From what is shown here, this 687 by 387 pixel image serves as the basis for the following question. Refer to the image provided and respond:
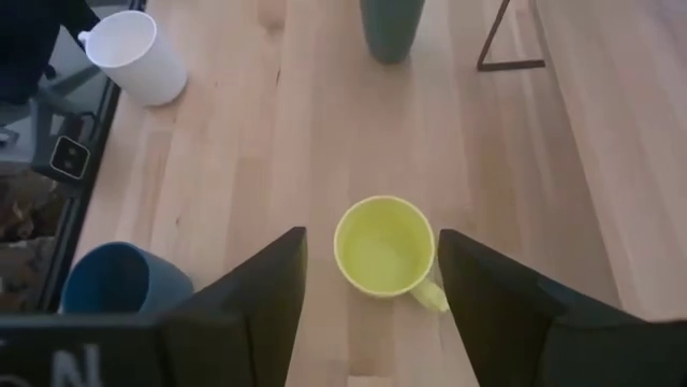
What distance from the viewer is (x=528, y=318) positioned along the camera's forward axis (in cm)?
6.6

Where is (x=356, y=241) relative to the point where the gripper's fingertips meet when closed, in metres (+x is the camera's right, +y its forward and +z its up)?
(0.003, 0.249, -0.029)

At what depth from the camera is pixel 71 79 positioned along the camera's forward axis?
0.490 metres

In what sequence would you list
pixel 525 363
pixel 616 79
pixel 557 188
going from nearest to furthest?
pixel 525 363
pixel 616 79
pixel 557 188

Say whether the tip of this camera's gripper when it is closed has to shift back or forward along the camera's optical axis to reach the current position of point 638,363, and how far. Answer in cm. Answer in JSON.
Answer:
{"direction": "back", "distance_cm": 6.4}

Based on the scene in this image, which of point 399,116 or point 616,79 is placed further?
point 399,116

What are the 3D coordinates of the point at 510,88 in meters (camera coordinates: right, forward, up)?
(0.215, 0.449, 0.136)

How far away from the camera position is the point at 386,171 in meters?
0.422

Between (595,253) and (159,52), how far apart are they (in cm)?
54.8

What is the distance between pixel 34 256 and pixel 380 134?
44.9cm

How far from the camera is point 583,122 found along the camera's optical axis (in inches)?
10.50

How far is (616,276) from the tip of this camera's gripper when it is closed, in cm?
20.6

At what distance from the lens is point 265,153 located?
0.444 meters

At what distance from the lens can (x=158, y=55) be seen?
0.420m

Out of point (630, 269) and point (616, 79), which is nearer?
point (630, 269)

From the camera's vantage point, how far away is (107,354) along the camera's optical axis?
36mm

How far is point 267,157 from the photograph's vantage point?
441mm

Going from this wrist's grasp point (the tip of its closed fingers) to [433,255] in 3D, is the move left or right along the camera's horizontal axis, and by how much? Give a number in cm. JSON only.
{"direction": "right", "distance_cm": 6.5}

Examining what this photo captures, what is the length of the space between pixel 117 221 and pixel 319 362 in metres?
0.296

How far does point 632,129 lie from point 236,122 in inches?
16.38

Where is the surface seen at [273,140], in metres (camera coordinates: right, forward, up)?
(-0.090, 0.449, 0.069)

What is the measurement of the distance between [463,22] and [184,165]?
16.94 inches

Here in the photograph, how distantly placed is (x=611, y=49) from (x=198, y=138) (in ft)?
1.479

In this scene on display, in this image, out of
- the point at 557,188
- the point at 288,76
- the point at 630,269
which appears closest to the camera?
the point at 630,269

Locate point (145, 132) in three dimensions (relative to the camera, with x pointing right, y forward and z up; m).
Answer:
(-0.267, 0.468, 0.083)

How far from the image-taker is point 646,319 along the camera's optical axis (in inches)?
8.57
